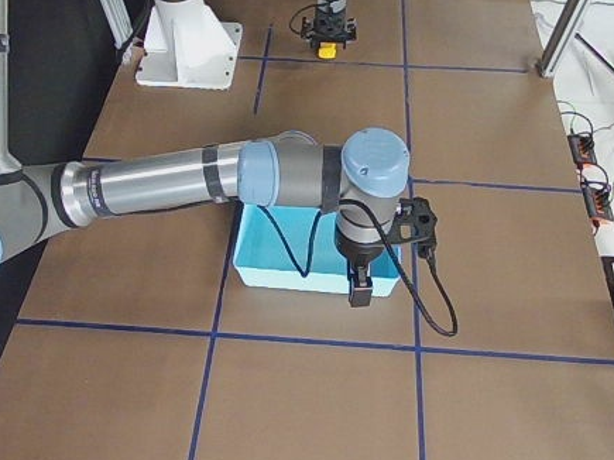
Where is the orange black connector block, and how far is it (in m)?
(597, 196), 1.285 m
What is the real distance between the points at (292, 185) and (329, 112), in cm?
80.6
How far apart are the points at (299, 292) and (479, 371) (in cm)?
37.5
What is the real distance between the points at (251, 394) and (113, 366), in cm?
27.1
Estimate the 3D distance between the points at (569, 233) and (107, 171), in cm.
96.6
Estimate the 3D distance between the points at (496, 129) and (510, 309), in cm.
49.3
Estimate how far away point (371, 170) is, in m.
0.556
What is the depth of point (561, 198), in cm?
121.0
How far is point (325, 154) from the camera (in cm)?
58.9
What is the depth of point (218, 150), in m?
0.722
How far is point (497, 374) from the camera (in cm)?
98.0
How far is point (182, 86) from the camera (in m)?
1.410
